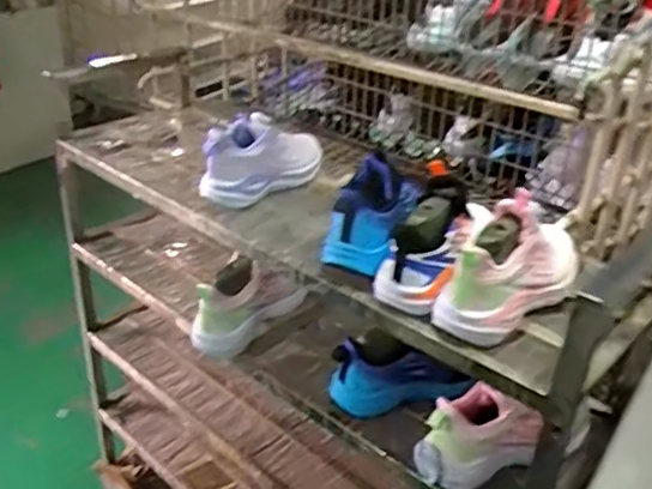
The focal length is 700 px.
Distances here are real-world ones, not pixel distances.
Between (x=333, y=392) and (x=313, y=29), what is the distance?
42.40 inches

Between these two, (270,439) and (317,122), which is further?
(317,122)

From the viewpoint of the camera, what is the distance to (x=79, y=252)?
1249 millimetres

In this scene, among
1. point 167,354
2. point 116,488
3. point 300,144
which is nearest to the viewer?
point 300,144

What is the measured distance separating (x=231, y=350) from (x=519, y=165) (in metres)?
0.685

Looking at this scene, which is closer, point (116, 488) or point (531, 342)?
point (531, 342)

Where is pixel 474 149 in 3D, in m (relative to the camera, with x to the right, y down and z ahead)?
(0.303, -0.195, 1.441)

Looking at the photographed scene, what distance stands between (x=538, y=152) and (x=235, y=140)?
2.052 feet

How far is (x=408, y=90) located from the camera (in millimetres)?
1519

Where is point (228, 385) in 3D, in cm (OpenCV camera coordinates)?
(-18.3, 26.4, 130.5)

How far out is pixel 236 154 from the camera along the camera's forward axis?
103.4cm

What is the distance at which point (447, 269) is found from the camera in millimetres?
799

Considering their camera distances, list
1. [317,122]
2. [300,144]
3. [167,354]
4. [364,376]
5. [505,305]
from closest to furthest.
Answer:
[505,305] < [364,376] < [300,144] < [167,354] < [317,122]

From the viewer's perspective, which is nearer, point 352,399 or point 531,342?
point 531,342

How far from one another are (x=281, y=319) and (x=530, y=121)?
60.0 centimetres

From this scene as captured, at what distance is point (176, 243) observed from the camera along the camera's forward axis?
1.315m

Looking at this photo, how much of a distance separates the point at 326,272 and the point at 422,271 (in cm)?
13.2

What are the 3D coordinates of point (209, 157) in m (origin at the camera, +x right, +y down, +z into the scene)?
(-0.171, -0.127, 1.021)

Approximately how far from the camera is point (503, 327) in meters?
0.773

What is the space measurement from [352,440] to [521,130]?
27.98 inches

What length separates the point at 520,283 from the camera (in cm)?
78.1

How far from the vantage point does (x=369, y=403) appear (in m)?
0.950

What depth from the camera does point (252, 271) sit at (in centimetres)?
103.6
